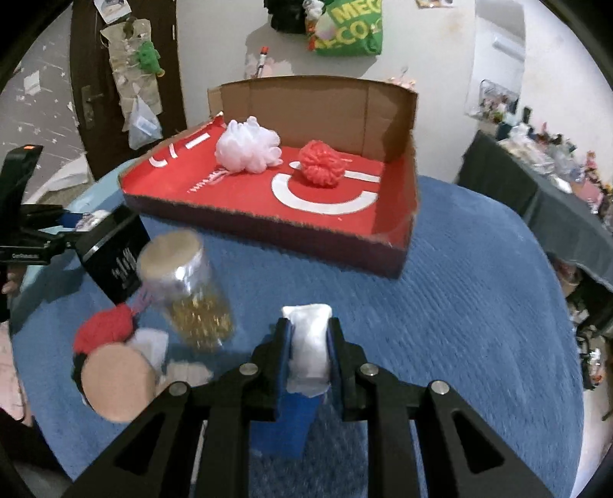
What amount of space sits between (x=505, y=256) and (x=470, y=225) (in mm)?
65

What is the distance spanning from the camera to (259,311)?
172mm

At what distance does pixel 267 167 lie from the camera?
12.91 inches

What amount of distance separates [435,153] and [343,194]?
1094 mm

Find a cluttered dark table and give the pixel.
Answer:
[536, 199]

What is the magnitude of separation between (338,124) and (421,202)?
0.631ft

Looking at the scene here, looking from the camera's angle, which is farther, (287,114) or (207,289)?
(287,114)

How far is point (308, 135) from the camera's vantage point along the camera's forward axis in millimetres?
372

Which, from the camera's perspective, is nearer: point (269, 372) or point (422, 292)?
point (269, 372)

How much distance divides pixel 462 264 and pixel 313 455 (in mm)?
217

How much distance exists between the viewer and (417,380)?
0.435 ft

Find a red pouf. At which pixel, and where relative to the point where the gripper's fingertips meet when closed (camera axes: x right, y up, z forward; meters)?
(322,163), offset (0.017, 0.161, 0.137)

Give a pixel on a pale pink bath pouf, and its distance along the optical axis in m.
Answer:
(247, 145), 0.272 m

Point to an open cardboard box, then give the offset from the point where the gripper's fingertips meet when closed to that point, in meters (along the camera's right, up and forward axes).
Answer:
(267,226), offset (-0.033, 0.069, 0.060)

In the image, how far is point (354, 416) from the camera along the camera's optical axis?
2.54 inches

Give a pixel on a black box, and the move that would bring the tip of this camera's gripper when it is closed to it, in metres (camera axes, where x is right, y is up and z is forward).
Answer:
[111,261], offset (-0.167, 0.041, 0.019)

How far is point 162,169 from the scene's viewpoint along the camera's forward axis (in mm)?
296

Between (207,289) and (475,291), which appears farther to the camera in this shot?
(475,291)

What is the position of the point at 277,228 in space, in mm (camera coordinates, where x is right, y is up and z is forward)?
(-24, 30, 186)

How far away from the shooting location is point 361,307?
0.574 ft

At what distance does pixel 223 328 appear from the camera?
146 millimetres

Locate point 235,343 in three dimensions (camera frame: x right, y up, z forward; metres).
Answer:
(-0.051, -0.054, 0.154)
